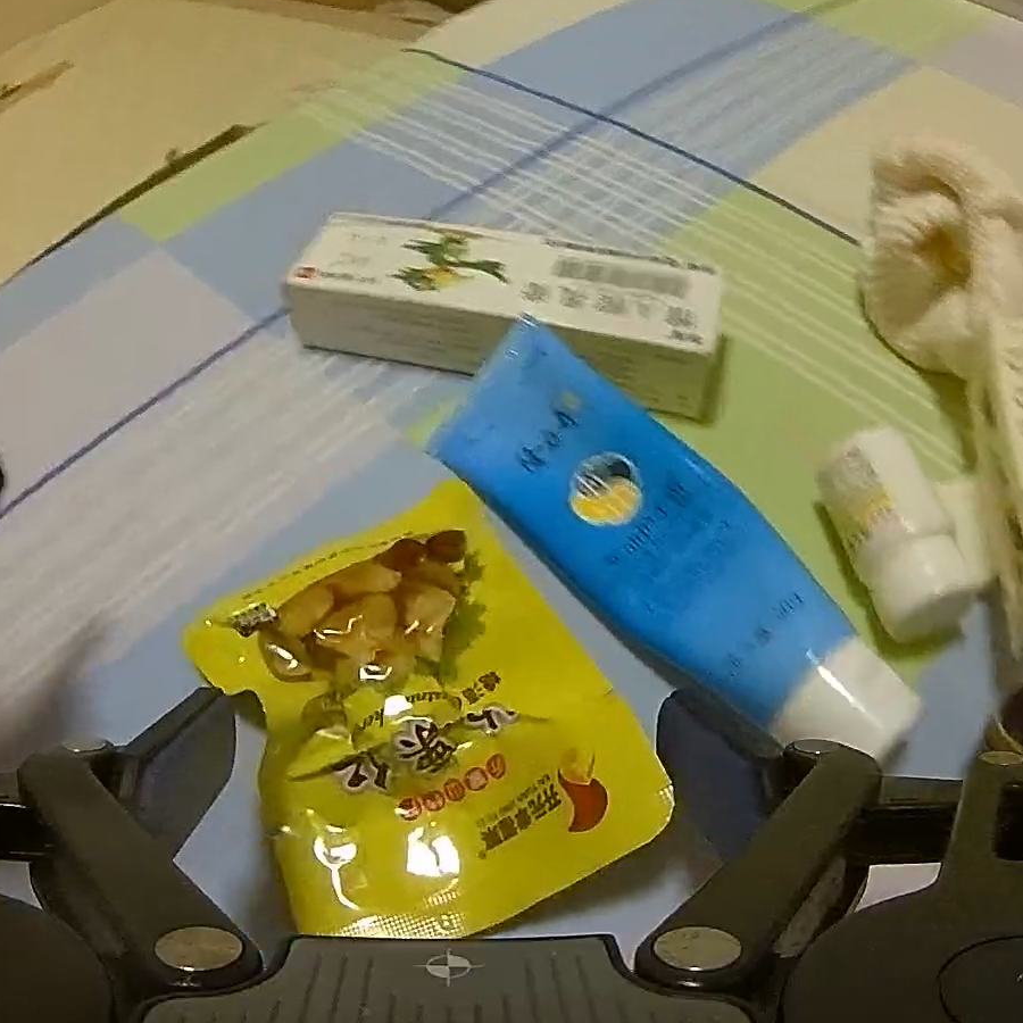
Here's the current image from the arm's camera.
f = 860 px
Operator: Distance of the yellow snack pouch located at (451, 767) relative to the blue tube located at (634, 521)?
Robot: 7.1 cm
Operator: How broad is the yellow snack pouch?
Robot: 7.0 cm
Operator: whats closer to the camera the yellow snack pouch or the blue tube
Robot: The yellow snack pouch
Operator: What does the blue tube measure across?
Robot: 4.0 cm
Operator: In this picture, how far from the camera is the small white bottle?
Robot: 16.7 cm
